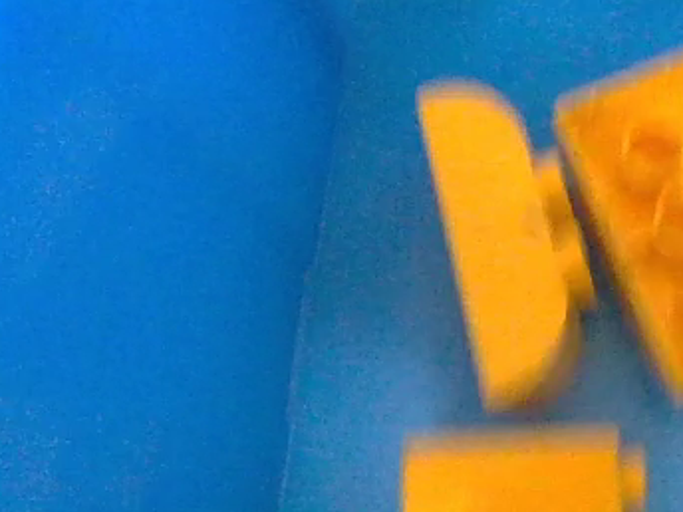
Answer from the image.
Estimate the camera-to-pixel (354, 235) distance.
The depth is 186 mm.
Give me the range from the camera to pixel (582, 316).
About 164 mm.
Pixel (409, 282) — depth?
Somewhere near 179 mm.
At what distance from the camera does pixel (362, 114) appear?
196 mm or so.
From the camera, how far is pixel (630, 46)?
The depth is 181 mm.
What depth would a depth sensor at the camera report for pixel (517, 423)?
Somewhere near 162 mm.
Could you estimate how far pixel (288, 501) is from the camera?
It's roughly 170 mm from the lens.
